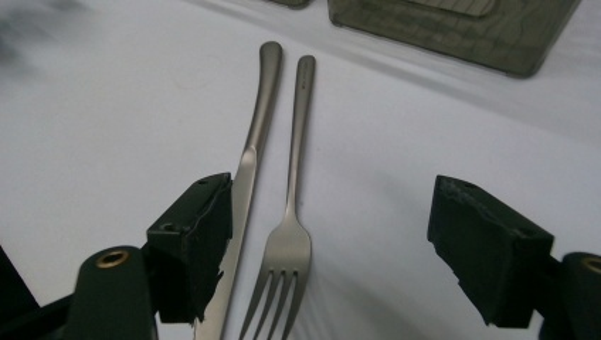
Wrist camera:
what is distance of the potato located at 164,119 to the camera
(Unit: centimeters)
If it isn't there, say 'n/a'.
n/a

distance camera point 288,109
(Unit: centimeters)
~20.4 cm

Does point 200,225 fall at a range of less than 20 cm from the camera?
Yes

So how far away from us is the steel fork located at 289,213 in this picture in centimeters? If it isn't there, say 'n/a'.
~16.0 cm

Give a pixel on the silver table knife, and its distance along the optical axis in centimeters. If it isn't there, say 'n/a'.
244,191, 17.3 cm

